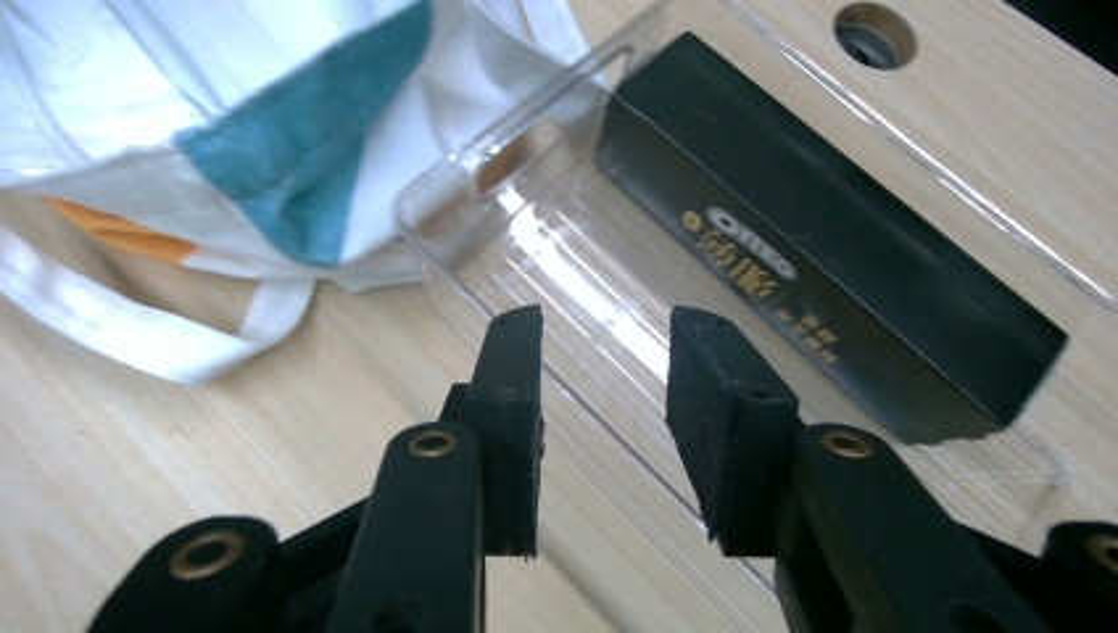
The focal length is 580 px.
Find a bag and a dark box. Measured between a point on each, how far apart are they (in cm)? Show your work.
Bag: pixel (222, 127), depth ≈ 15.0 cm
Dark box: pixel (889, 309), depth ≈ 20.2 cm
Gap across the image ≈ 21.1 cm
Depth gap = 20.2 − 15.0 = 5.2 cm
Total distance = √(gap across the image² + depth gap²) = √(21.1² + 5.2²) = 21.7 cm
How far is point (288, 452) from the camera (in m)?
0.224
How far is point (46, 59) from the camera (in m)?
0.252
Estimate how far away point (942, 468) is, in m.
0.245
